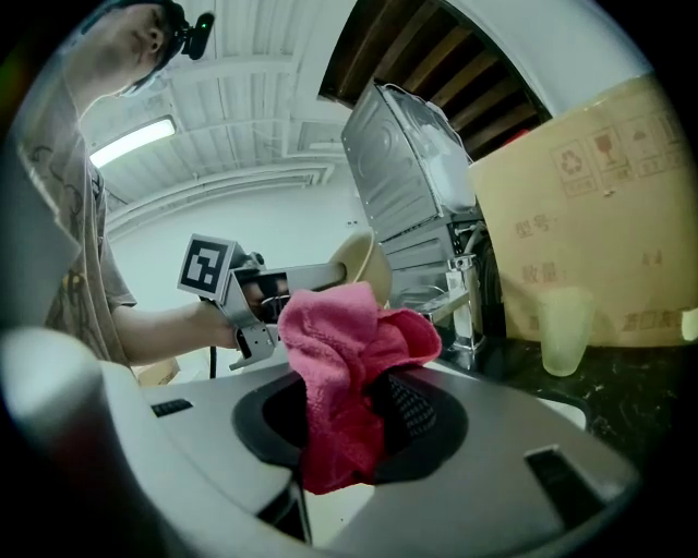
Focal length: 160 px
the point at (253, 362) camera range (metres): 0.16
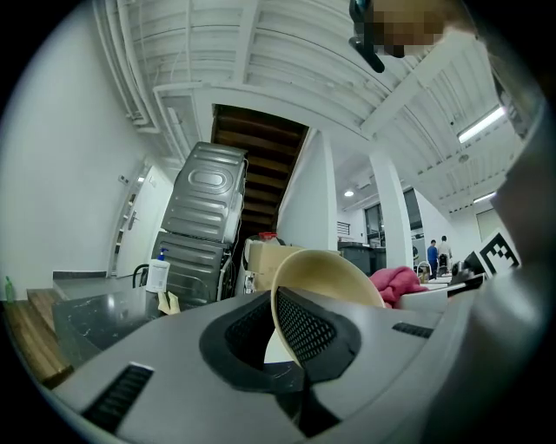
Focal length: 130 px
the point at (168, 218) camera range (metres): 0.77
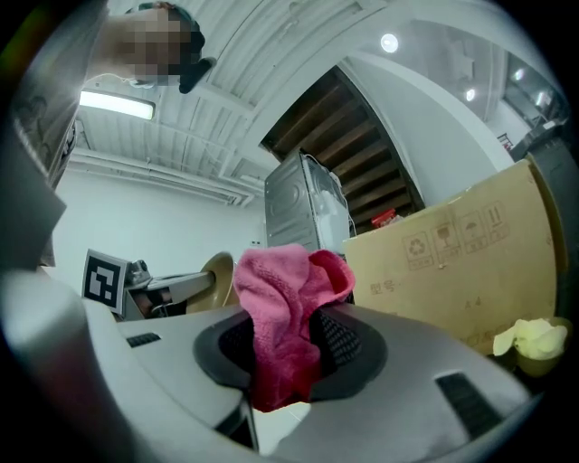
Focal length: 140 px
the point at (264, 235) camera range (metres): 2.80
